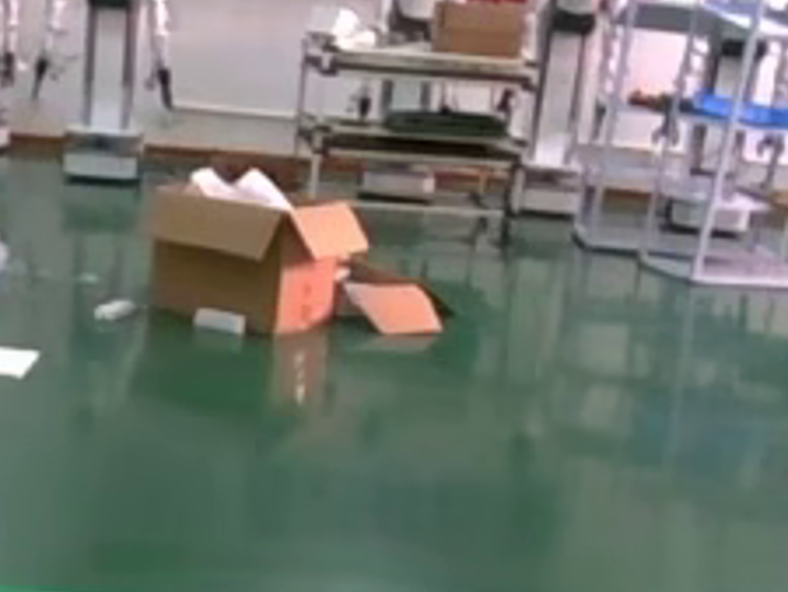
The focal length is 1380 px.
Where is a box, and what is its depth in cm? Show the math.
Pixel: (243, 260)
Opposite edges: (155, 252), (336, 273)
Size in pixels = √((336 - 155)² + (273 - 252)²) = 182 px
Real size ≈ 58.6 cm
Depth = focal length × real size / size in pixels = 1380 × 58.6 / 182 = 444.3 cm
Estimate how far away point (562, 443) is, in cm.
362.8
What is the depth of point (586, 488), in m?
3.321
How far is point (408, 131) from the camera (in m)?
6.257
